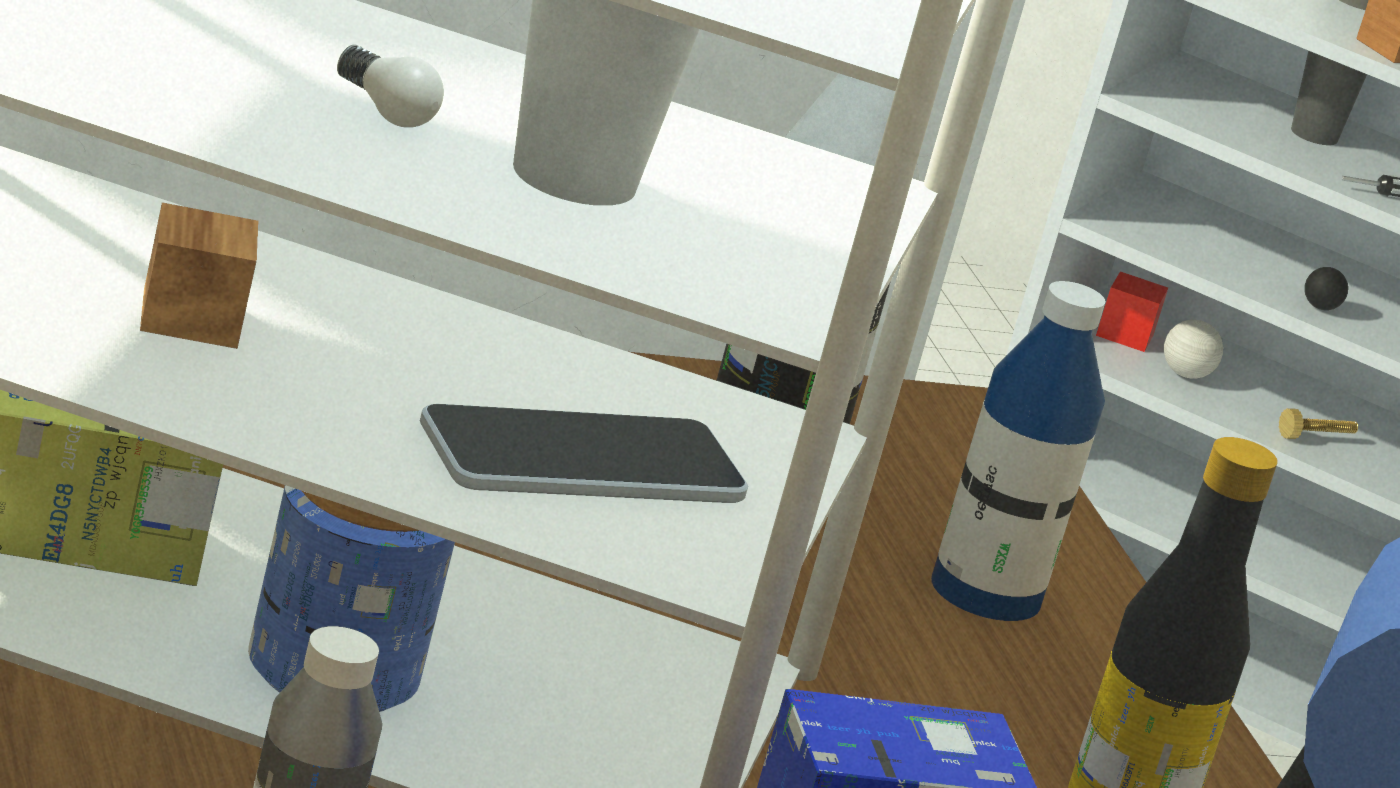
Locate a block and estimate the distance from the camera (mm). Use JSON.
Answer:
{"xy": [199, 275], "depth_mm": 2017}

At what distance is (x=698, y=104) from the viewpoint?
8.519 feet

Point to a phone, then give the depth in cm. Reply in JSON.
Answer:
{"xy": [582, 454], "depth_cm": 200.4}

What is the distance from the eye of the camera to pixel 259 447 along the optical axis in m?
1.951

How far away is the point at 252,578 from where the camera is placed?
211.9cm

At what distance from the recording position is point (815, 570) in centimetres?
215.2

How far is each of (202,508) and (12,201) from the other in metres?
0.183

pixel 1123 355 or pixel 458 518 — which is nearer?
pixel 458 518

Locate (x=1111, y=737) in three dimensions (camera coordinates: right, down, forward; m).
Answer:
(0.190, 0.159, 2.015)

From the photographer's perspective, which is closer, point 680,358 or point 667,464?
point 667,464

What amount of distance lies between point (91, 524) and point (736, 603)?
343 millimetres

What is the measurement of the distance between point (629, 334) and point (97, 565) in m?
0.634

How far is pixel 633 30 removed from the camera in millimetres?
1900

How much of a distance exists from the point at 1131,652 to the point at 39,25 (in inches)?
22.65

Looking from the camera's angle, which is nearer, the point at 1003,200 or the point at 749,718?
the point at 749,718

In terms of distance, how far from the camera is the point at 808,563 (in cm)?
229.1

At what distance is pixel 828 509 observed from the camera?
203.4 centimetres

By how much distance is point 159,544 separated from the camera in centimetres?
208.5

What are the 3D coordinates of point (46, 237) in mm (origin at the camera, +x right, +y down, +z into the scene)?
(-314, -75, 2095)
